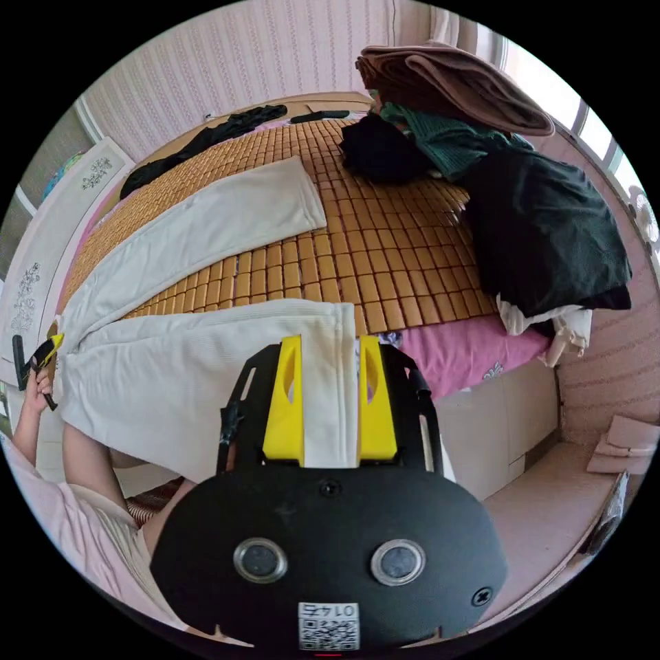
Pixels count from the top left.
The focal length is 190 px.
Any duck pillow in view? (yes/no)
no

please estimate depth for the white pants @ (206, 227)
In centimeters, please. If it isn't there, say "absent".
28.9 centimeters

